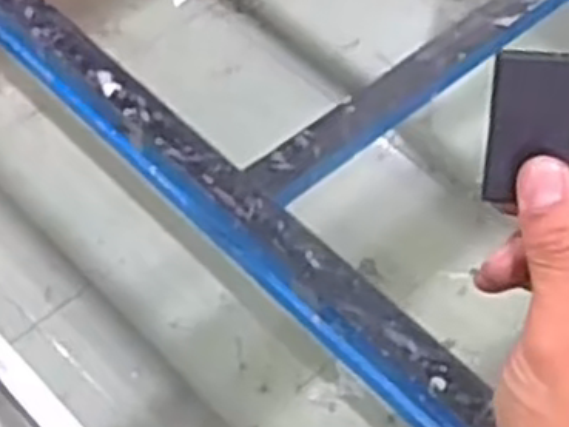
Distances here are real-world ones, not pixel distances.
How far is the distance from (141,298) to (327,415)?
1.365 ft

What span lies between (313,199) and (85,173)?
0.470 m

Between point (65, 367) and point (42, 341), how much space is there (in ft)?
0.237

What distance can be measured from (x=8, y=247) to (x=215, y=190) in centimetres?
110.8

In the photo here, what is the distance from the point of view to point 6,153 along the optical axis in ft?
7.007

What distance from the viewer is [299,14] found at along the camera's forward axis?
2.521 m

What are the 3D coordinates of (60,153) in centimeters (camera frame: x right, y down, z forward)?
(-45.3, -12.2, 211.1)

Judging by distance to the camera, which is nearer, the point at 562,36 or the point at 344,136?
the point at 344,136

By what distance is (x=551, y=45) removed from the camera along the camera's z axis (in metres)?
2.416

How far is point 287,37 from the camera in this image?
2.471 m

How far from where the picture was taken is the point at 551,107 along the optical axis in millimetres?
378

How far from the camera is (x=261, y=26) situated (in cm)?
245.2

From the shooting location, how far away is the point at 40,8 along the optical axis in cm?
117.9

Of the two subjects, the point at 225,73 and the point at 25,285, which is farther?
the point at 225,73

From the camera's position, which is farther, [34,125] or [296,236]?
[34,125]

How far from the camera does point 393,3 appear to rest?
2.546 m

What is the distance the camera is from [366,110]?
112.8 cm

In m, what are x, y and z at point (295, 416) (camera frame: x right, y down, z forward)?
(0.018, 0.348, 1.797)

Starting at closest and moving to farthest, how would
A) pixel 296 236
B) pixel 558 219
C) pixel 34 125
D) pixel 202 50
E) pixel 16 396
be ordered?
1. pixel 558 219
2. pixel 16 396
3. pixel 296 236
4. pixel 34 125
5. pixel 202 50

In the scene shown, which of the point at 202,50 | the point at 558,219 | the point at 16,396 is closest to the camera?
the point at 558,219

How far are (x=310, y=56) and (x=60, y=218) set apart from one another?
2.438ft

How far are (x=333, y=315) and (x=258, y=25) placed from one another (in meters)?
1.556

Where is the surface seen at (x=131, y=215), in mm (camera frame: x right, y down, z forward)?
(-295, 3, 2018)
